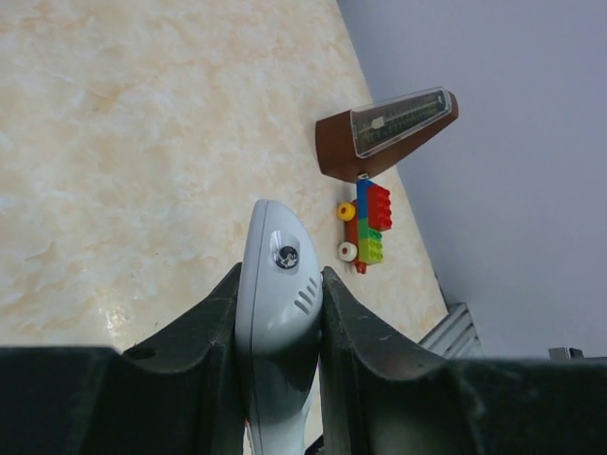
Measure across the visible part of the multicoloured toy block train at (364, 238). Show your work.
Real span ≈ 14.3 cm
Opposite edges: (363, 179), (365, 272)
Apparent span = sqrt((365 - 363)^2 + (272 - 179)^2) = 93 px
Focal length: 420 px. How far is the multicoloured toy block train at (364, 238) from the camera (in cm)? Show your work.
Distance = focal length * real span / apparent span = 420 * 14.3 / 93 = 64.6 cm
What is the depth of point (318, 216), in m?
0.62
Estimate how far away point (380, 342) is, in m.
0.08
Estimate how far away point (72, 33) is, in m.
0.43
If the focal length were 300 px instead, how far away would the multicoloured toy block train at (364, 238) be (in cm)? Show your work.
Distance = focal length * real span / apparent span = 300 * 14.3 / 93 = 46.1 cm
